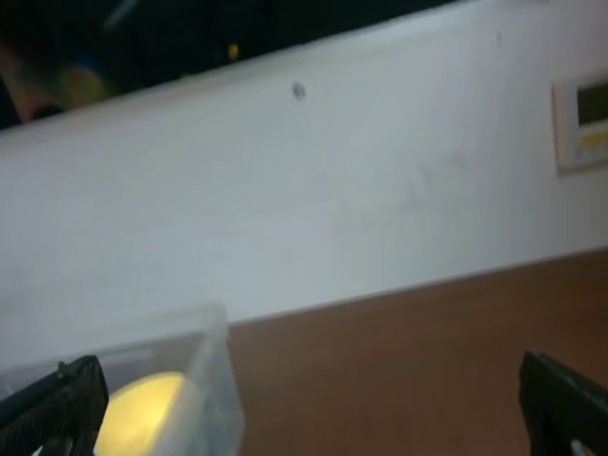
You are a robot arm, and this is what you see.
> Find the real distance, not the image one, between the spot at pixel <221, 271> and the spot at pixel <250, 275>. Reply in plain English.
About 4.8 centimetres.
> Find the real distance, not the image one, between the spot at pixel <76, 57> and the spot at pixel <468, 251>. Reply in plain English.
About 66.6 centimetres.
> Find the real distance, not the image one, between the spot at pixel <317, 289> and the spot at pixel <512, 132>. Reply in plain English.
About 37.5 centimetres.
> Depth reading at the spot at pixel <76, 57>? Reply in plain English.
Roughly 61.0 centimetres.
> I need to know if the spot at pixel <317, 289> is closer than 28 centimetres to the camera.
No.
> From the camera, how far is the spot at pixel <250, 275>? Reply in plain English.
66.8 centimetres, roughly.
